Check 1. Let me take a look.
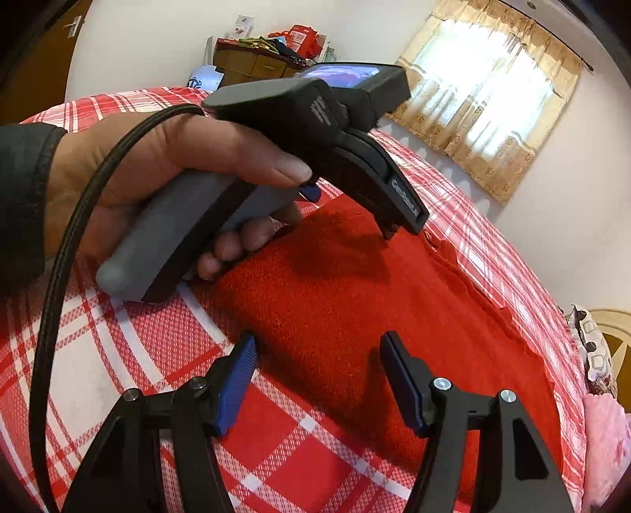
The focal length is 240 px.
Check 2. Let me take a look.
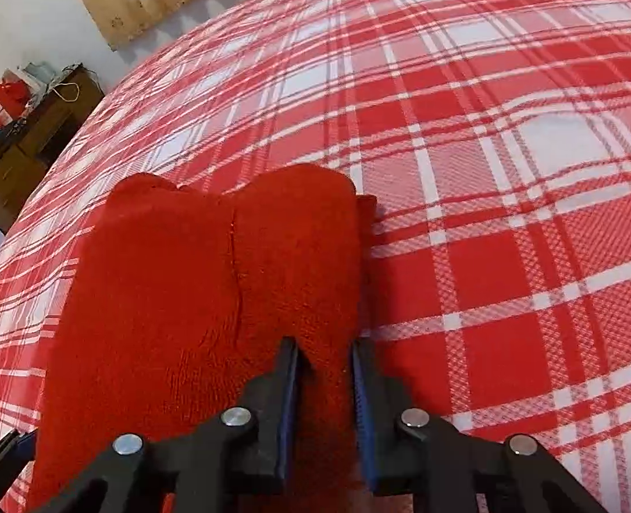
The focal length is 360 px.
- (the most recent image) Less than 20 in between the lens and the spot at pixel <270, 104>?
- yes
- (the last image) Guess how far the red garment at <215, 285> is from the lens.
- 6.0 in
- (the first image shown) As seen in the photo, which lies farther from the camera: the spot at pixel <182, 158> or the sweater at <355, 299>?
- the sweater at <355, 299>
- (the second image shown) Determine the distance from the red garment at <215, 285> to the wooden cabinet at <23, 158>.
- 78.4 in
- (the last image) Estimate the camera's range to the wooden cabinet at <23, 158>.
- 53.3 in
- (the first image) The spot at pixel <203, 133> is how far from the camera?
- 2.6 in
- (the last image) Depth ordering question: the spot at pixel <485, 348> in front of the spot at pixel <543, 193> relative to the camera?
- yes
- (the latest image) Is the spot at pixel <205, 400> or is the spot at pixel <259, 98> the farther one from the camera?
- the spot at pixel <259, 98>
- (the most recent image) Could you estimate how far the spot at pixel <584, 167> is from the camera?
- 5.4 in
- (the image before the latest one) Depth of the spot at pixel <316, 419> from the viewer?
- 3.8 in
